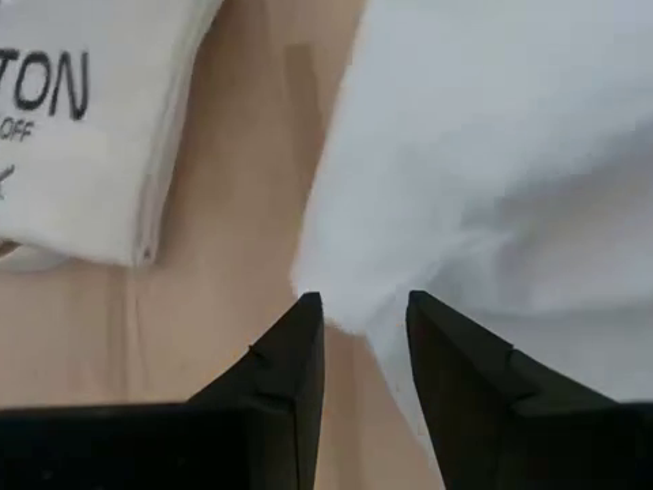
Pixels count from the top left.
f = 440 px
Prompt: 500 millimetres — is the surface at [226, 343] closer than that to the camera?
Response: yes

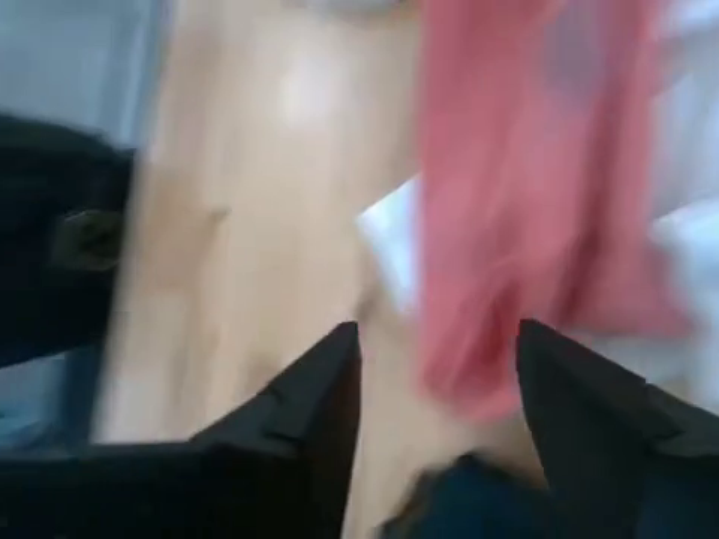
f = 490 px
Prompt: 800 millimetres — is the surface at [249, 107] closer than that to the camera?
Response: yes

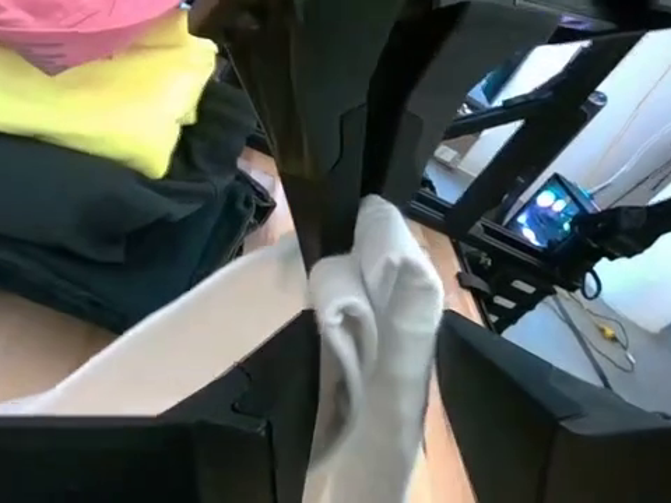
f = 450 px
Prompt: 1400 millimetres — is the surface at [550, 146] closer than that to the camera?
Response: yes

